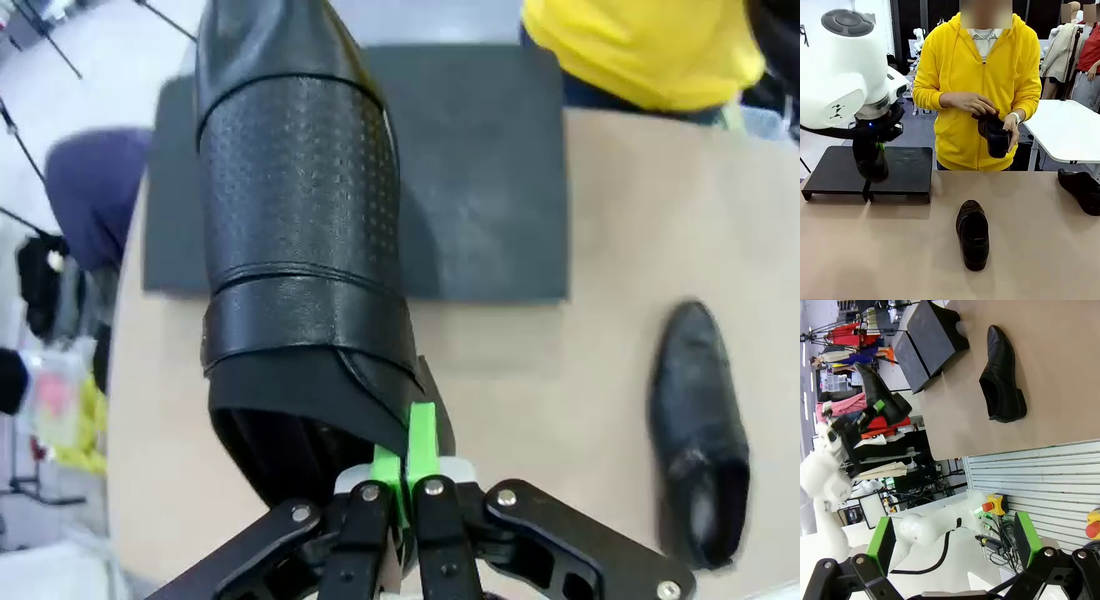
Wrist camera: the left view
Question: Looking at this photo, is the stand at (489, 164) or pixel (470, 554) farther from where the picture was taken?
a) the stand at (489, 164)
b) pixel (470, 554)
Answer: a

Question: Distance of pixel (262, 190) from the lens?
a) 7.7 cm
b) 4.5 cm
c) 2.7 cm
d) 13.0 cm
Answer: d

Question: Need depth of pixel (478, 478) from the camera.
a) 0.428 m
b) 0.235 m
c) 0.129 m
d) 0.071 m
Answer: a

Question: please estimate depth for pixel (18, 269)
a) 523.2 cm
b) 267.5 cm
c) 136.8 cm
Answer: c

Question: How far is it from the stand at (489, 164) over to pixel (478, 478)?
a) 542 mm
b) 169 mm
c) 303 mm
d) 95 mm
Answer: c

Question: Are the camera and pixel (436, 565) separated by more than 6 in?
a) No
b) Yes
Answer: a

